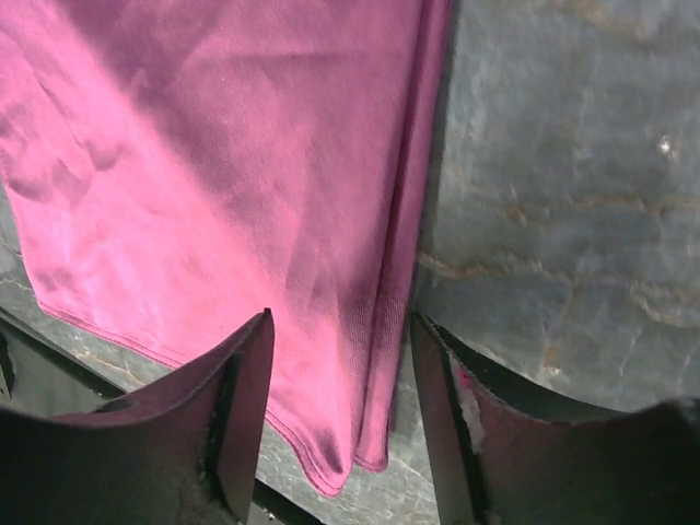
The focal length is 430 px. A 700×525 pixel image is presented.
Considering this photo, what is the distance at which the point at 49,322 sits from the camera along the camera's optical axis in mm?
297

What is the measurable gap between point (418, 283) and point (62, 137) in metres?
0.193

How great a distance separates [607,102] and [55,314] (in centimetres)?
32.5

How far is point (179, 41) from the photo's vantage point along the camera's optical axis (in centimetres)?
15.6

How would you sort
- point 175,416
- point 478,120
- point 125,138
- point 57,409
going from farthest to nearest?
1. point 57,409
2. point 125,138
3. point 478,120
4. point 175,416

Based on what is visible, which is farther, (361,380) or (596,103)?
(361,380)

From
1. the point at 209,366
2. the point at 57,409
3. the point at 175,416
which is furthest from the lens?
the point at 57,409

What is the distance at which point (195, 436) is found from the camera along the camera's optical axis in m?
0.073

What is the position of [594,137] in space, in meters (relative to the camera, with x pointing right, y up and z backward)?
(0.063, 0.032, -0.108)

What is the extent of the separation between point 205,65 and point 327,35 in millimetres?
52

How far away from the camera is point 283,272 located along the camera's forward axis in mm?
168

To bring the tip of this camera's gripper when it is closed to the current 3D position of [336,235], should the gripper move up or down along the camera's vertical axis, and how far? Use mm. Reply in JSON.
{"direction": "up", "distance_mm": 30}

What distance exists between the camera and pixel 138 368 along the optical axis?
0.856 feet

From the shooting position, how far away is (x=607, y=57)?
0.101 m

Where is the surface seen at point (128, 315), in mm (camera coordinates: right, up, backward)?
(-126, -30, -244)

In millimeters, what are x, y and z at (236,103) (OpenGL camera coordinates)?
(-40, 58, -155)

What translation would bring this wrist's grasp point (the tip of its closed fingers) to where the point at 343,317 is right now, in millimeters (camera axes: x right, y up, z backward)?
(1, 1, -7)

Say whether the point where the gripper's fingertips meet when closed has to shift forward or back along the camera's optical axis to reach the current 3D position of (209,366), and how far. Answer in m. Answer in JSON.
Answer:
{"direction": "back", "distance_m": 0.053}

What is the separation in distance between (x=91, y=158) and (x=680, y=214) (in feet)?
0.773

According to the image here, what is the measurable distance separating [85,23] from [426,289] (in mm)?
173

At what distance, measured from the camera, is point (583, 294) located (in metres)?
0.123

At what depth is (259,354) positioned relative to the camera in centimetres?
12.3

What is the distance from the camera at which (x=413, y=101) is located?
0.409ft

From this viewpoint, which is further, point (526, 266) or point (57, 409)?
point (57, 409)

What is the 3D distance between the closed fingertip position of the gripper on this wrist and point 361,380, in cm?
2.7

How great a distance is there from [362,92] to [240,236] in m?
0.074
